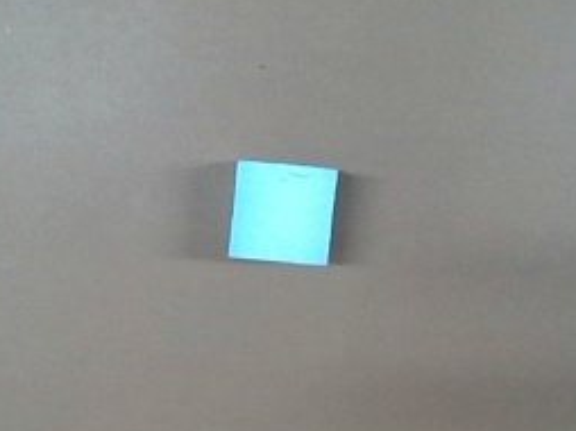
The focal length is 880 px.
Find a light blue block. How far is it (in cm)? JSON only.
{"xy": [282, 218], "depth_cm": 53.9}
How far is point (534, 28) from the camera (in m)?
0.579
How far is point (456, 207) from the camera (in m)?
0.600
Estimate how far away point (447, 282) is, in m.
0.609
